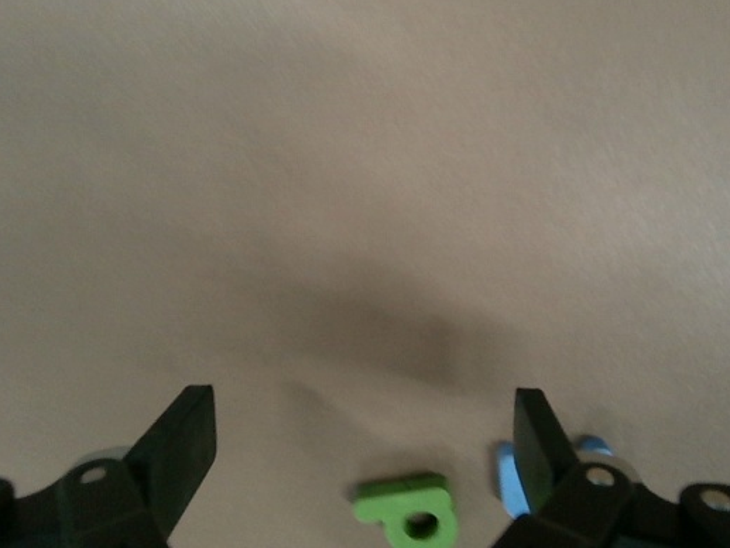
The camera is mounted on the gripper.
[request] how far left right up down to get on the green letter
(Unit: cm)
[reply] 1.4 to the right / 3.4 down
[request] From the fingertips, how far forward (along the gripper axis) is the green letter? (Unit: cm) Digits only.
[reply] 0.9
